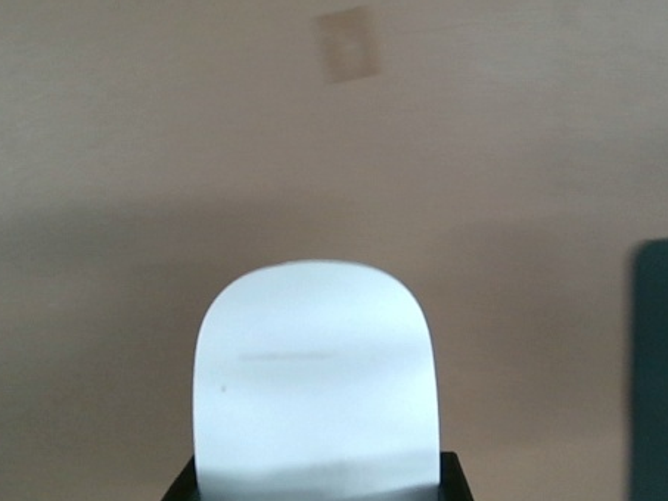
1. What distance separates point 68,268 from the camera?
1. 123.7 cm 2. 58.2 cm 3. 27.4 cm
3. 27.4 cm
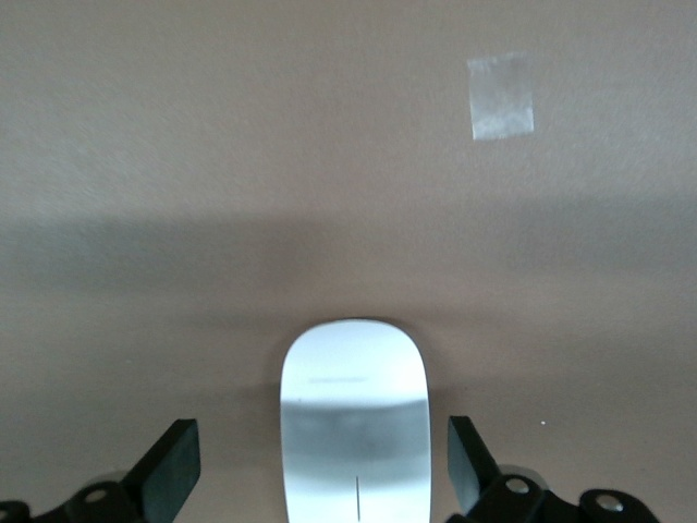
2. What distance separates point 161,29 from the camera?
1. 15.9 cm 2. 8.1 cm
1. 15.9 cm
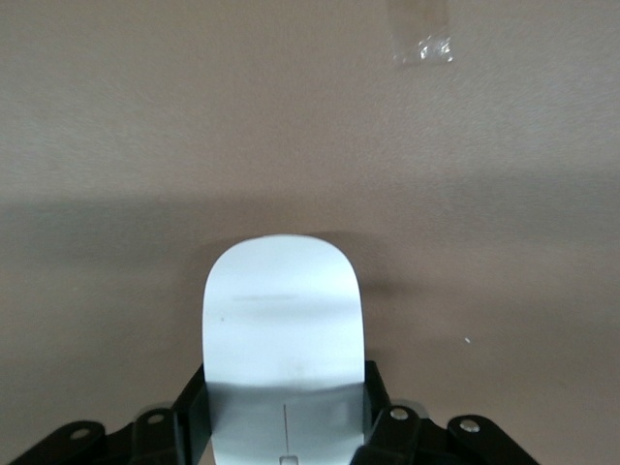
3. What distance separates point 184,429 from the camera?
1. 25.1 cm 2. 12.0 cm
2. 12.0 cm
